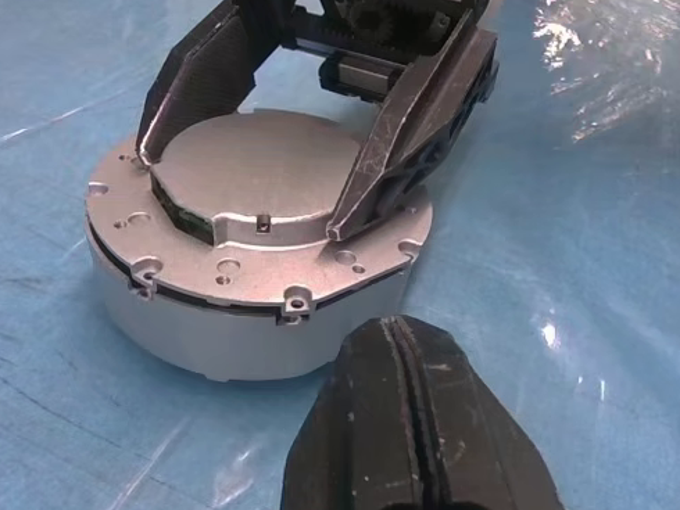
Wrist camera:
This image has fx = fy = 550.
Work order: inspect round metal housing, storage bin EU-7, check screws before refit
Is the spot at (400, 258) less than 9.5 in from the camera?
Yes.

How far into the scene is the motor housing located at (251, 265), counting from the camera?
Approx. 4.9 in.

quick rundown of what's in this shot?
A round silver metal housing sits on a scuffed blue surface with black gripper-like jaws over its raised top, and a dark ridged finger pokes in from the bottom edge.

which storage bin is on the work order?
EU-7

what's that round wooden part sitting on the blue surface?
It's metallic silver-grey, not wooden

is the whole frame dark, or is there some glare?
Not dark, some glare on the surface

